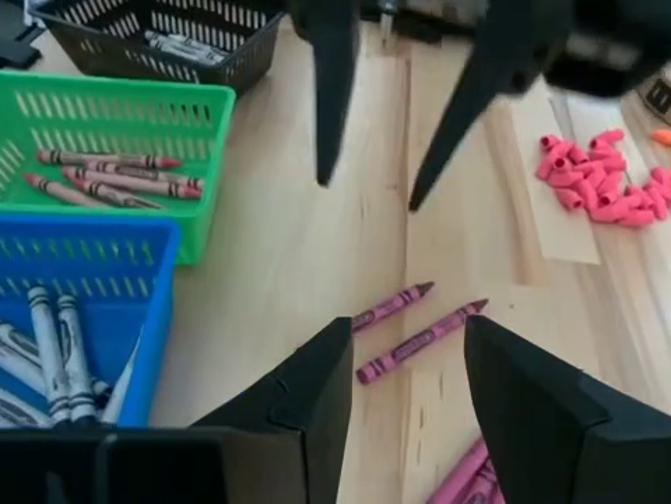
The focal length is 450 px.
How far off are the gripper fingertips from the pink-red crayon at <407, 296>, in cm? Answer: 16.0 cm
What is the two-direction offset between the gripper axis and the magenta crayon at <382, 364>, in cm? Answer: left by 0.6 cm, then down by 8.3 cm
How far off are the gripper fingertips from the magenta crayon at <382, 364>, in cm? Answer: 13.7 cm
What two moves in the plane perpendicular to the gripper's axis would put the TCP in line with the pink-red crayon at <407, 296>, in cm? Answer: right by 1.0 cm, then down by 6.2 cm
